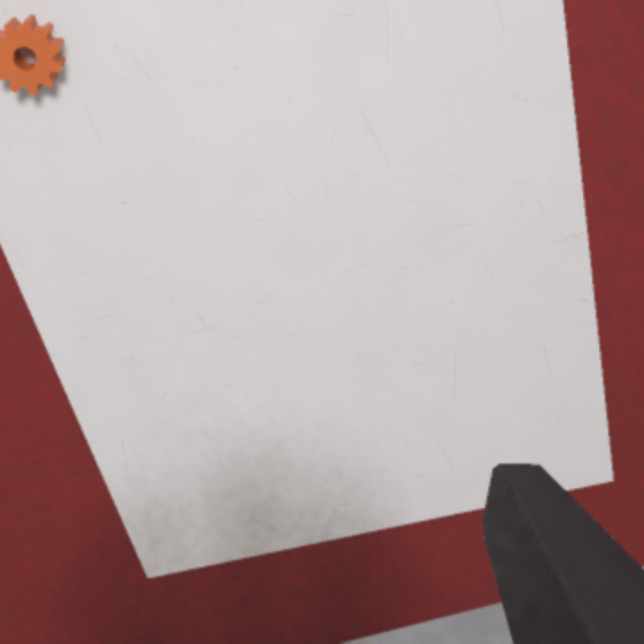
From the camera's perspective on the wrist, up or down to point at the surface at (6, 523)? down
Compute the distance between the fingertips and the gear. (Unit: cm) roughly 28.3 centimetres
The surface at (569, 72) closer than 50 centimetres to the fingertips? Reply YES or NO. YES
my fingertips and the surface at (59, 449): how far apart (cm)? roughly 36.0 centimetres
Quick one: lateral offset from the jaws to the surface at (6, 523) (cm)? left by 11.7 centimetres
